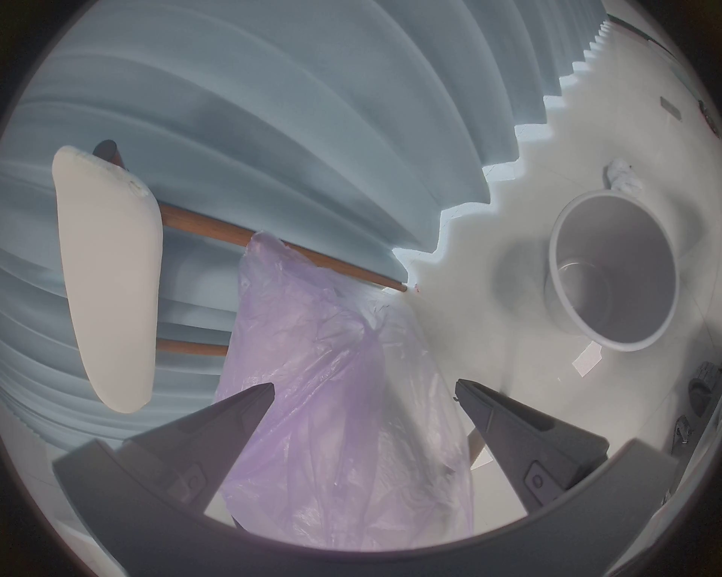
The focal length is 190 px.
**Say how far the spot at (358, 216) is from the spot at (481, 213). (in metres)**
~0.372 m

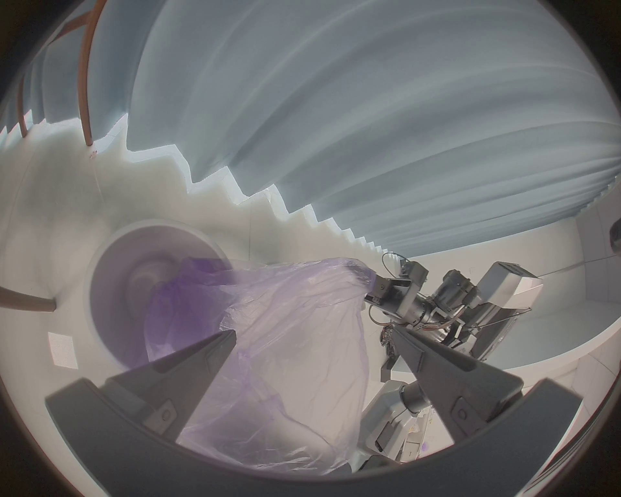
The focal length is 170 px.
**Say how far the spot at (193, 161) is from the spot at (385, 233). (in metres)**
~1.163 m

